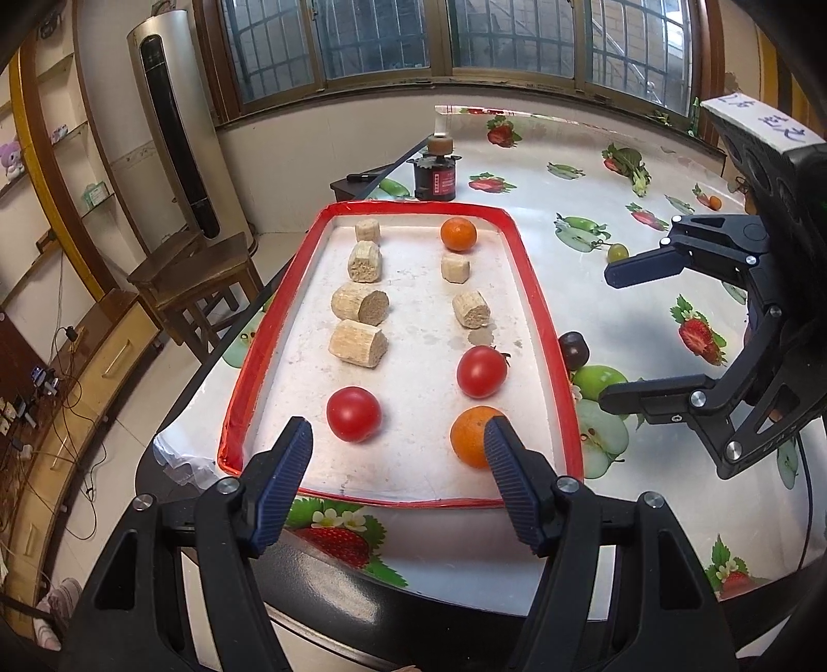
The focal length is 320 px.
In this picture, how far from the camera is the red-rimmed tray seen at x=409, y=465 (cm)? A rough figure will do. ~18 cm
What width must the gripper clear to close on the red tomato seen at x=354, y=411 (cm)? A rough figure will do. ~3 cm
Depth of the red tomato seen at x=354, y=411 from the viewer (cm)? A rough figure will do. ~17 cm
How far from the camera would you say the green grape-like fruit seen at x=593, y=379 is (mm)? ~206 mm
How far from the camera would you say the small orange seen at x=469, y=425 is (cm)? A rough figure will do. ~16 cm
